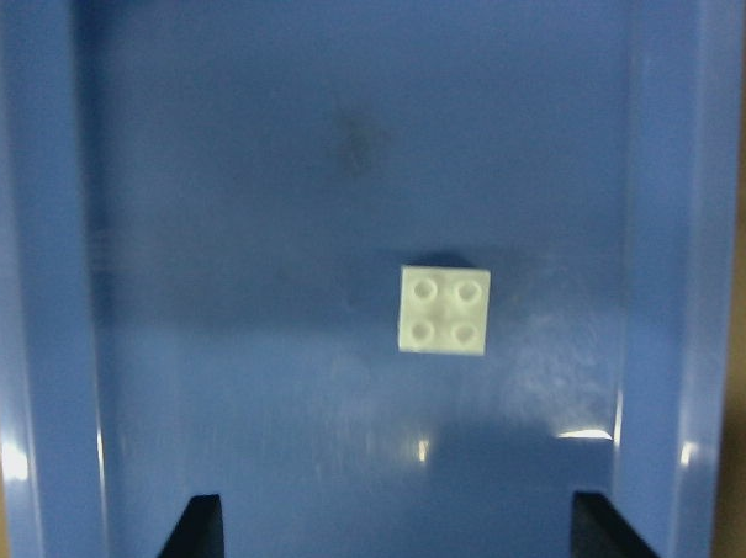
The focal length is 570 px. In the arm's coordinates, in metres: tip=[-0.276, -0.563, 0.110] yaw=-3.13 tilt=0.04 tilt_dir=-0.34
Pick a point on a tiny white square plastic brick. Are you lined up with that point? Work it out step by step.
Tiny white square plastic brick: pixel (443, 317)
Spot straight below the gripper: (391, 411)
Offset right in the image ≈ 0.021 m
Offset up in the image ≈ 0.044 m
Image right, in the arm's axes = (cos(yaw), sin(yaw)) = (cos(-3.13), sin(-3.13)) = (-1.000, -0.012)
Image up, in the arm's axes = (-sin(yaw), cos(yaw)) = (0.012, -1.000)
Move = offset right · image right + offset up · image up = 0.021 · (-1.000, -0.012) + 0.044 · (0.012, -1.000) = (-0.020, -0.044) m
Target = tip + move = (-0.276, -0.563) + (-0.020, -0.044) = (-0.296, -0.607) m
Distance to move = √((-0.020)² + (-0.044)²) = 0.048 m
Lined up (within 0.02 m)? 0.048 ≥ 0.02, so no
